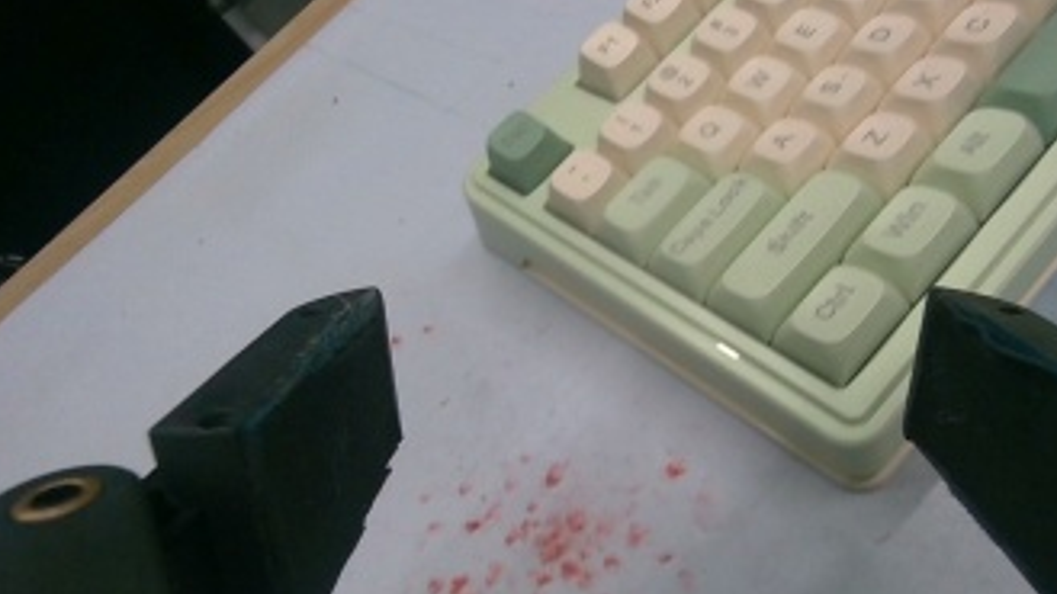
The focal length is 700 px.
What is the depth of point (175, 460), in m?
0.069
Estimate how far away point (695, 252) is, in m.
0.156
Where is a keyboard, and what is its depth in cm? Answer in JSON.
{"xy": [795, 155], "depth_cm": 15.9}
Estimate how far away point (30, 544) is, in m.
0.061
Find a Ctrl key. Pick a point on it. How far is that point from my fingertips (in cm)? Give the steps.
Where the fingertips would meet: at (648, 346), depth ≈ 10.8 cm
Ctrl key: at (528, 149), depth ≈ 18.7 cm
Forward = object depth - fingertip depth = 18.7 - 10.8 = 7.9 cm
Right of the fingertips ≈ -2.9 cm
Down from the fingertips ≈ -5.6 cm
Total distance = √(forward² + right² + down²) = √(7.9² + (-2.9)² + (-5.6)²) = 10.1 cm
